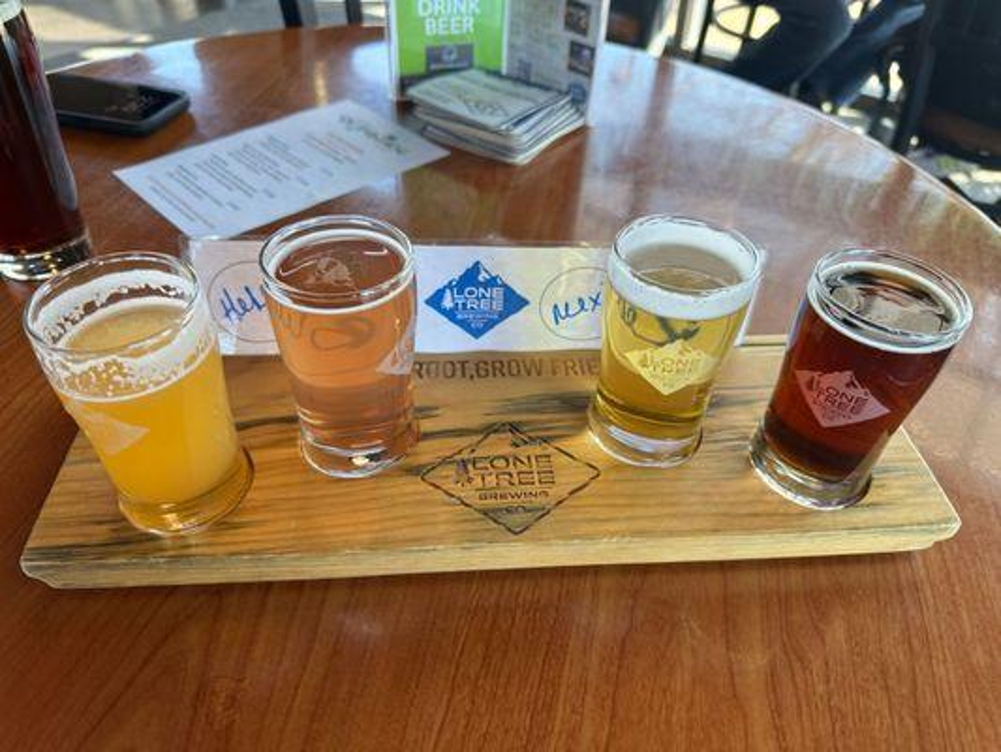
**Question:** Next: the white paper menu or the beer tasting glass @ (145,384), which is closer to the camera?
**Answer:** the beer tasting glass

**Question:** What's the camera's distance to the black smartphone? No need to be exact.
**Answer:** 0.81 meters

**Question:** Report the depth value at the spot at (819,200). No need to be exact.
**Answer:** 0.77 meters

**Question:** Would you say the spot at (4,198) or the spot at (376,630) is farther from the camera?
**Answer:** the spot at (4,198)

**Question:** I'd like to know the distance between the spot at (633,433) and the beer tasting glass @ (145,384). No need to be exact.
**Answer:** 0.21 meters

